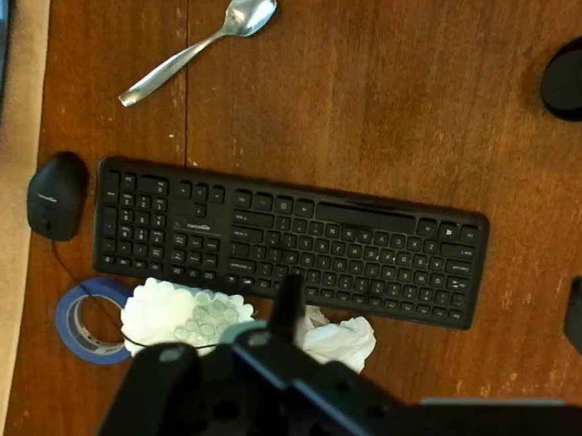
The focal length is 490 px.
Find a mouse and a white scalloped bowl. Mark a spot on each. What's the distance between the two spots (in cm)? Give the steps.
Mouse: at (54, 195), depth ≈ 55.3 cm
White scalloped bowl: at (159, 308), depth ≈ 55.9 cm
Offset across the image ≈ 17.4 cm
Depth offset = 55.9 − 55.3 = 0.6 cm
Straight-line distance = √(offset across the image² + depth offset²) = √(17.4² + 0.6²) = 17.4 cm
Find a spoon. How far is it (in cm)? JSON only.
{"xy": [179, 63], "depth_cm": 52.8}
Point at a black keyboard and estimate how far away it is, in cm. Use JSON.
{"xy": [329, 248], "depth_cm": 56.3}
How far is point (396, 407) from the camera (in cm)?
8.6
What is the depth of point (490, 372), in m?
0.610
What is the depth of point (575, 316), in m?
0.156
